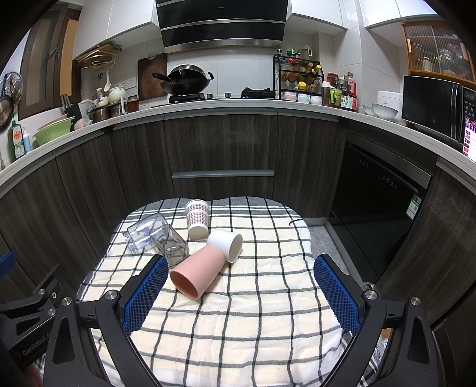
Question: In image terms, which way, left or right, should the gripper shift to go from the dishwasher over to the patterned paper cup at pixel (197, 218)?
Answer: Left

Question: After a quarter turn clockwise of the image, which of the dishwasher or the pink cup at pixel (197, 274) lies closer to the right edge?
Answer: The dishwasher

Question: Dragging a cursor across the photo from the left edge to the right edge, which would it pass first, the dishwasher or the wok?
Answer: The wok

